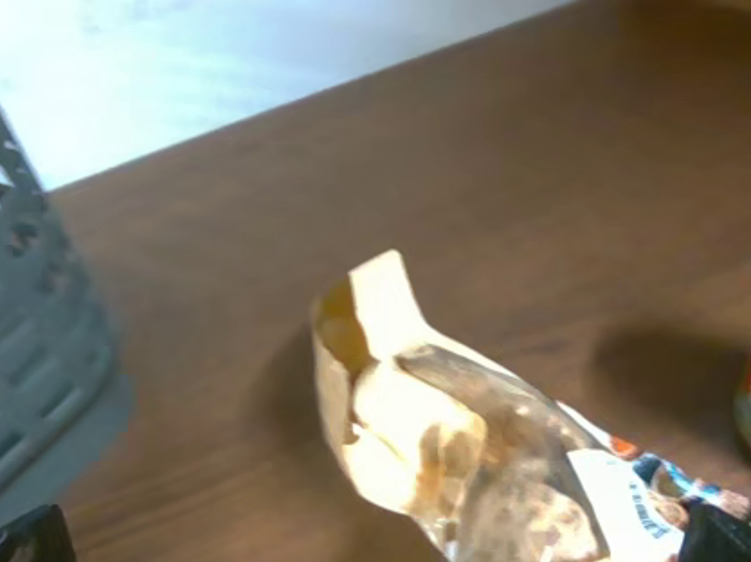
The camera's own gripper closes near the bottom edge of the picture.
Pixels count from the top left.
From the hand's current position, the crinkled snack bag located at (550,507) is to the right.
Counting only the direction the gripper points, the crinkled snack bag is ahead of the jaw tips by 7.8 cm.
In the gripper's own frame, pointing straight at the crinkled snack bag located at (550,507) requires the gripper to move down.
